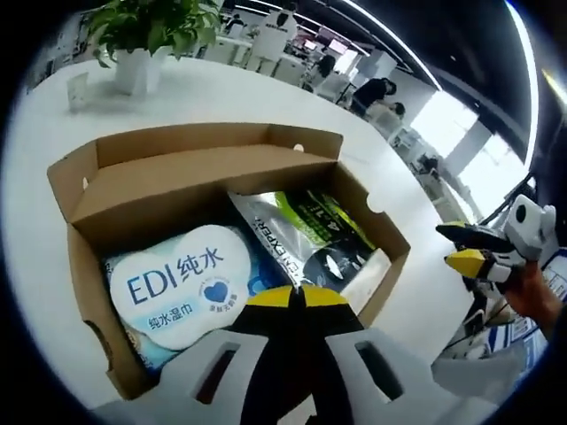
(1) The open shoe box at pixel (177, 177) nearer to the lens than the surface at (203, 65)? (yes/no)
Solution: yes
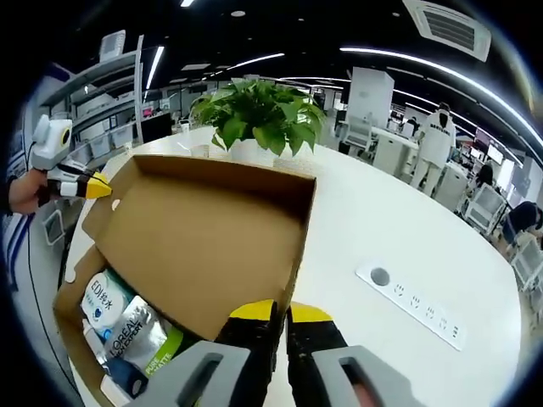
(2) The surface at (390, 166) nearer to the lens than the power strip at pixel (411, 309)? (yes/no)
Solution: no
